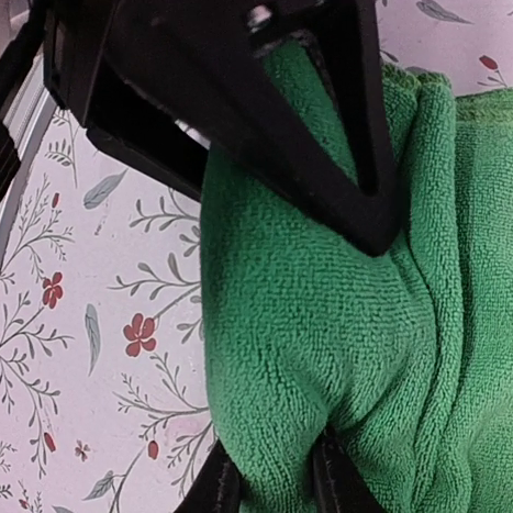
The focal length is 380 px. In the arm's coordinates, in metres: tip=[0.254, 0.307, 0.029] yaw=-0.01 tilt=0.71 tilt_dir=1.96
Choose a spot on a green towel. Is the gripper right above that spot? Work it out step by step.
Green towel: pixel (458, 354)
Where the gripper would land: (277, 438)
Offset right in the picture ≈ 0.051 m
Offset up in the picture ≈ 0.021 m
Picture right, in the arm's axes = (cos(yaw), sin(yaw)) = (cos(-0.01), sin(-0.01)) = (1.000, -0.010)
Picture up, in the arm's axes = (-sin(yaw), cos(yaw)) = (0.010, 1.000)
Move = offset right · picture right + offset up · picture up = 0.051 · (1.000, -0.010) + 0.021 · (0.010, 1.000) = (0.051, 0.020) m
Goal = tip + move = (0.254, 0.307) + (0.051, 0.020) = (0.305, 0.327) m
Distance to move = √(0.051² + 0.020²) = 0.055 m
Lined up (within 0.02 m)? 0.055 ≥ 0.02, so no
